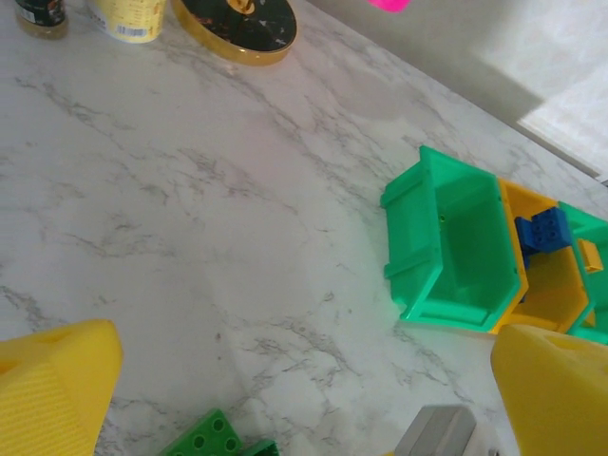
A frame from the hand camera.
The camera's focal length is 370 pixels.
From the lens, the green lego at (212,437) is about 25.7 cm away.
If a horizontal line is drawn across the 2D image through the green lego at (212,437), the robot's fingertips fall above it.
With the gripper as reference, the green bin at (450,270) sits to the right.
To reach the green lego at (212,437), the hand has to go left.
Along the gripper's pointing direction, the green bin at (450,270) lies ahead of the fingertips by 30.7 cm.
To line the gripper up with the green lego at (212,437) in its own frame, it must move 18.2 cm down.
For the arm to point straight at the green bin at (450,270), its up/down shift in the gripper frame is 20.0 cm down.
